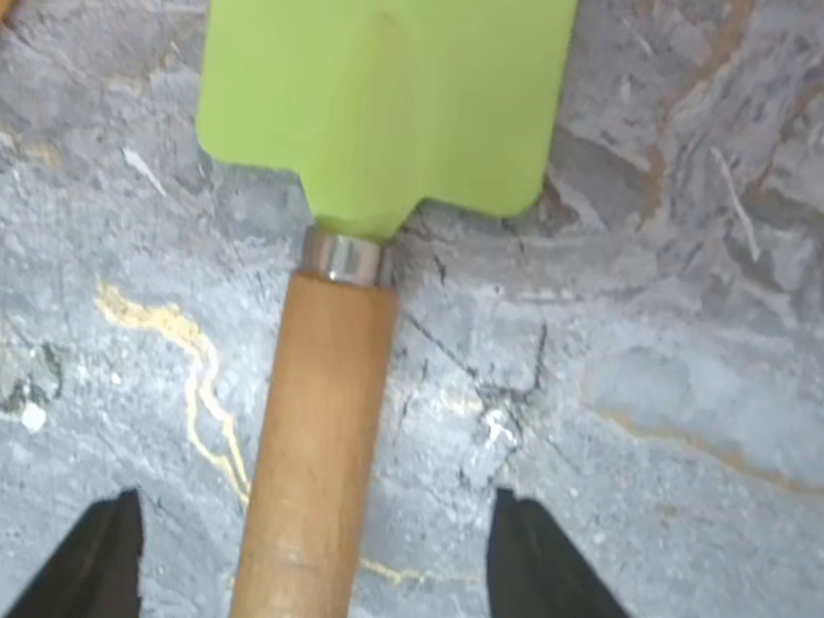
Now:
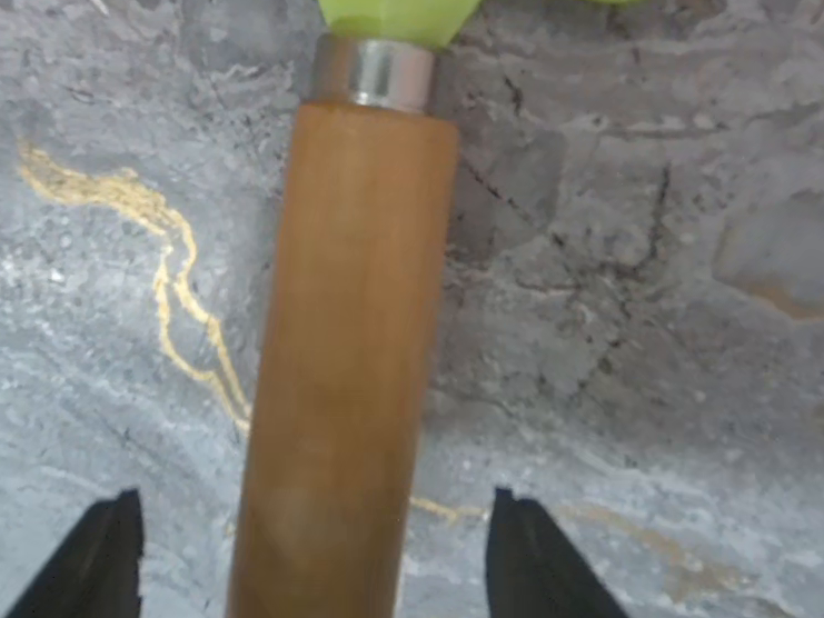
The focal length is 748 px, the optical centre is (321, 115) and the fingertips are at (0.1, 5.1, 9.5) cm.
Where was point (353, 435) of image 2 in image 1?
[320, 501]
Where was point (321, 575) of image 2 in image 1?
[293, 598]
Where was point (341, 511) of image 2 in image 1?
[309, 555]
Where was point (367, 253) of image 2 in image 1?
[333, 371]
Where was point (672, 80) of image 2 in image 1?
[545, 265]
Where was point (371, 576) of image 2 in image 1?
[331, 604]
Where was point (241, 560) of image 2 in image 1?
[241, 590]
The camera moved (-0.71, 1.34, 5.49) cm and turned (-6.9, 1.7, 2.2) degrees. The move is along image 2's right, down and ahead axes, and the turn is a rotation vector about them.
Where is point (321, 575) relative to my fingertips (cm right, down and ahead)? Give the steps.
In image 1: (293, 598)
Lens distortion: small, but non-square pixels can throw off triangulation
Depth ≈ 9.6 cm
Right of the camera ≈ 0.0 cm
Down from the camera ≈ 5.5 cm
From the fingertips = (right, down, depth) − fingertips = (0.0, 5.5, 9.6) − (0.1, 5.1, 9.5) = (-0.1, 0.4, 0.1) cm
Between the fingers? yes
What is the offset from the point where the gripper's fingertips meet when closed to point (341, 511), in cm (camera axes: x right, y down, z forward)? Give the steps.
In image 1: (309, 555)
Lens distortion: small, but non-square pixels can throw off triangulation
Depth ≈ 9.7 cm
Right of the camera ≈ 0.3 cm
Down from the camera ≈ 4.8 cm
From the fingertips = (right, down, depth) − fingertips = (0.3, 4.8, 9.7) − (0.1, 5.1, 9.5) = (0.2, -0.3, 0.2) cm
Between the fingers? yes
